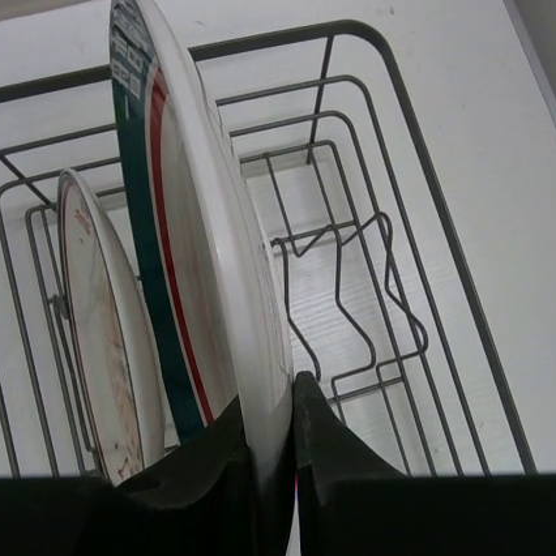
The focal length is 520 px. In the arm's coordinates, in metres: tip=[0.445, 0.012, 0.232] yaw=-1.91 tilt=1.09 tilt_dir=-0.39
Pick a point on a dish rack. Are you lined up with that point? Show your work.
Dish rack: at (458, 257)
Going straight down, the gripper lands at: (284, 383)
Offset right in the picture ≈ 0.095 m
Offset up in the picture ≈ 0.072 m
Picture right, in the arm's axes = (cos(yaw), sin(yaw)) = (cos(-1.91), sin(-1.91)) = (-0.333, -0.943)
Picture up, in the arm's axes = (-sin(yaw), cos(yaw)) = (0.943, -0.333)
Move = offset right · picture right + offset up · picture up = 0.095 · (-0.333, -0.943) + 0.072 · (0.943, -0.333) = (0.036, -0.114) m
Goal = tip + move = (0.445, 0.012) + (0.036, -0.114) = (0.481, -0.102) m
Length of the move = √(0.036² + (-0.114)²) = 0.120 m
Lined up (within 0.02 m)? 0.120 ≥ 0.02, so no
